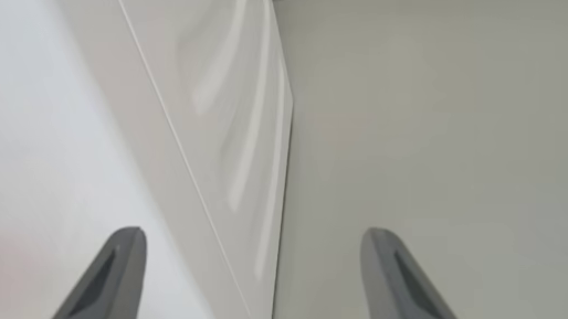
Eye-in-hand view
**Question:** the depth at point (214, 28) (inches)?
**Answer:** 15.3 in.

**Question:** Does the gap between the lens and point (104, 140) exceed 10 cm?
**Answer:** Yep.

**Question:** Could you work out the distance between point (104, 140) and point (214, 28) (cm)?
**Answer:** 17.6 cm.

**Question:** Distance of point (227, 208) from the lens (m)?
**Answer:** 0.388 m.

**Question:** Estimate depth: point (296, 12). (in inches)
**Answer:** 36.3 in.

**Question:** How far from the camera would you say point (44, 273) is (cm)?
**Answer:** 32.0 cm.

